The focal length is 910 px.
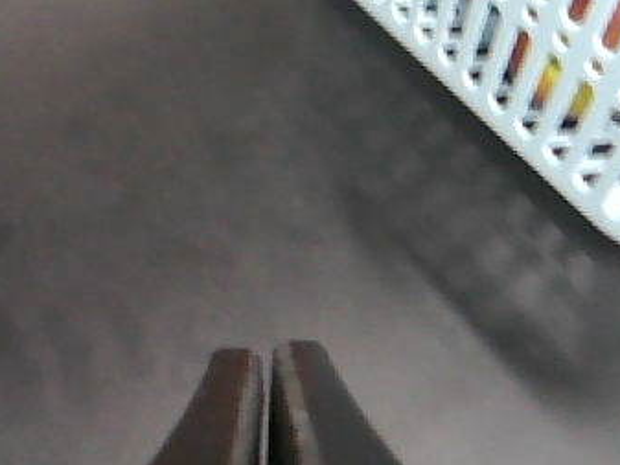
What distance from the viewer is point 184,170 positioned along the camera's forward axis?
37.1cm

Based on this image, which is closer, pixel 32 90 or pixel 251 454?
pixel 251 454

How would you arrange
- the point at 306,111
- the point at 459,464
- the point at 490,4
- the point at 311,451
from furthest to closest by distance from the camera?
the point at 306,111
the point at 490,4
the point at 459,464
the point at 311,451

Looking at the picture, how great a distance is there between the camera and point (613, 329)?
0.353 metres

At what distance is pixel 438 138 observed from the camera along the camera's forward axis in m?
0.400

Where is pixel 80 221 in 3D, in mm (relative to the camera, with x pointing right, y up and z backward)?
(-89, 4, -349)

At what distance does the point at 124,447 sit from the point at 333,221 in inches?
4.80

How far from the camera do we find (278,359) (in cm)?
11.4

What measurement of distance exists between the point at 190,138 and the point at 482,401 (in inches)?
6.23

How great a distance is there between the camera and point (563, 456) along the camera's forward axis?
32.0cm

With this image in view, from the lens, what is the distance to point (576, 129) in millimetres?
370

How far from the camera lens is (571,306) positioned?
357 mm

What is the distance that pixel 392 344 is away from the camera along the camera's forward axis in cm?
33.6

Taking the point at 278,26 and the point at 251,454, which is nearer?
the point at 251,454

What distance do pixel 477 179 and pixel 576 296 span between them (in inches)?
2.52

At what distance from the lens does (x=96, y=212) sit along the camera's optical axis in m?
0.353

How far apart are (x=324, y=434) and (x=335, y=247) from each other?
0.871 ft

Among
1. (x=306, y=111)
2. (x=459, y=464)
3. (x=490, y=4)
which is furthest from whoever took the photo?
(x=306, y=111)

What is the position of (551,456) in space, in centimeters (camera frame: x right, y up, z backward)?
(8.2, -7.6, -31.9)

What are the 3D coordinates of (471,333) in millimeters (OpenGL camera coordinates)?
(60, -38, -344)

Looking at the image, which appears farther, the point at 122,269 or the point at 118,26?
the point at 118,26

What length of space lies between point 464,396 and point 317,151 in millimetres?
120

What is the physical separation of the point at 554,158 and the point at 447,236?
0.174 ft
